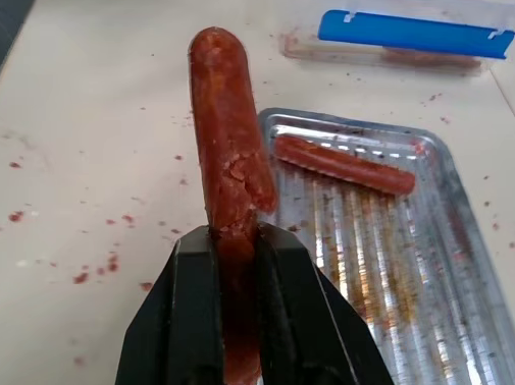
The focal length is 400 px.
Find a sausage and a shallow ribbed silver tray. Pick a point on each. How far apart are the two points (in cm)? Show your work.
Sausage: at (295, 151), depth ~ 25.8 cm
Shallow ribbed silver tray: at (408, 261), depth ~ 23.7 cm
Offset across the image ~ 9.3 cm
Depth offset = 25.8 - 23.7 = 2.1 cm
Total distance = sqrt(offset across the image**2 + depth offset**2) = sqrt(9.3**2 + 2.1**2) = 9.5 cm
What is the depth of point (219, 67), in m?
0.098
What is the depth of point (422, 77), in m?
0.344
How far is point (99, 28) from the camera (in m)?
0.335
